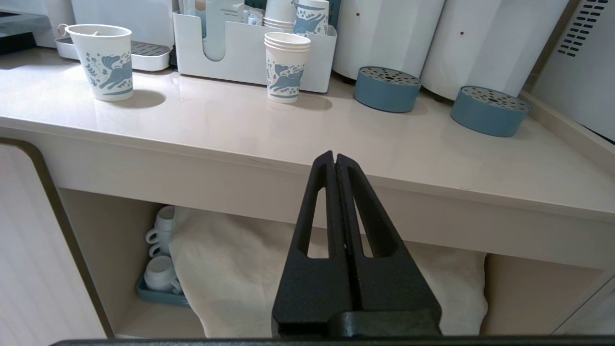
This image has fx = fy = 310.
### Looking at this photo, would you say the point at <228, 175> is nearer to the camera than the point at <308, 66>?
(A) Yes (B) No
(A)

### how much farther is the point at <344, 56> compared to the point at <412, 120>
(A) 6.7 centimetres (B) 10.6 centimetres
(B)

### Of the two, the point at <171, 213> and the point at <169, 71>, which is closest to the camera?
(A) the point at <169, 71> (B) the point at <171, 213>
(A)

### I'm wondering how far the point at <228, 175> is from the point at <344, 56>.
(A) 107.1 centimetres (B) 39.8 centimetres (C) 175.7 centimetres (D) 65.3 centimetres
(B)

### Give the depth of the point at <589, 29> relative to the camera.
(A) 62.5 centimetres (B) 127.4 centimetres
(A)

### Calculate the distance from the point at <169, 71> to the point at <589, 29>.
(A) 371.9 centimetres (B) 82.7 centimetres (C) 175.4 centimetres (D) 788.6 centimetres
(B)

